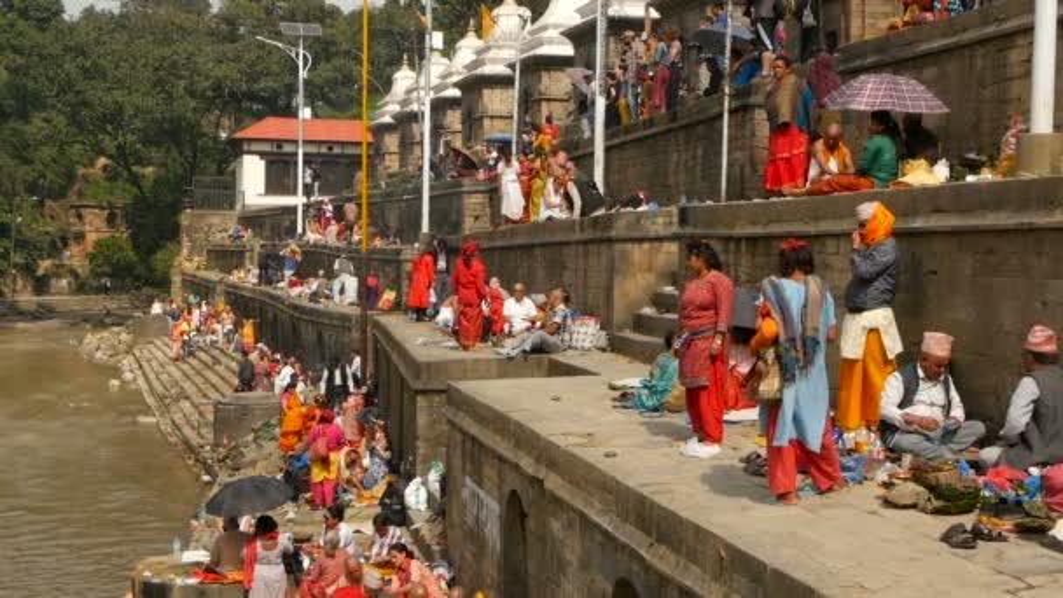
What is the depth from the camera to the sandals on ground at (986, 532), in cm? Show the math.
Edges: (971, 527), (1008, 540)
True size parallel to the image plane: about 19.4 cm
Apparent size = sqrt((1008 - 971)^2 + (540 - 527)^2) = 39 px
Focal length: about 1380 px
Distance from the camera = focal length * true size / apparent size = 1380 * 19.4 / 39 = 686.5 cm
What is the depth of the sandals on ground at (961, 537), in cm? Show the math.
Edges: (939, 538), (978, 538)
True size parallel to the image plane: about 18.7 cm
Apparent size = 978 - 939 = 39 px
Distance from the camera = focal length * true size / apparent size = 1380 * 18.7 / 39 = 661.7 cm
